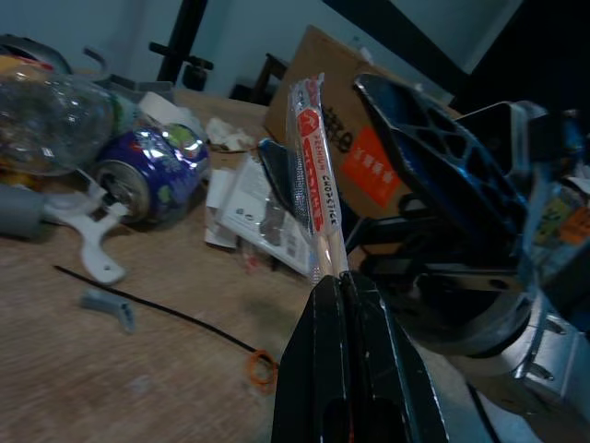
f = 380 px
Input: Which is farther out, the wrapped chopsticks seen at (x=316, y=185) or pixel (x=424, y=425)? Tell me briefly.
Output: The more distant is the wrapped chopsticks seen at (x=316, y=185).
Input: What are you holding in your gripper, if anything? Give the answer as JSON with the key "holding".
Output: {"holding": "wrapped chopsticks"}
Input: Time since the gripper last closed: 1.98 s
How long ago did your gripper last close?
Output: My gripper last closed 1.98 seconds ago.
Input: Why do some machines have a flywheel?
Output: A flywheel stores rotational energy and helps keep the machine turning at a steady speed.
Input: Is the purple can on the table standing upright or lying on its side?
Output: Lying on its side
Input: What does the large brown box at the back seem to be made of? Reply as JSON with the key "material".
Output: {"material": "cardboard"}
